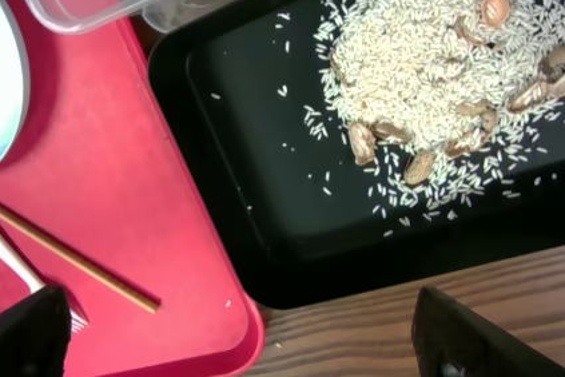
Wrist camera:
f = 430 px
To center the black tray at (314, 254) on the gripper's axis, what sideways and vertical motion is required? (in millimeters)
Right by 51 millimeters; down by 122 millimeters
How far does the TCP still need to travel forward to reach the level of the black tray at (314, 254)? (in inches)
Around 6.8 inches
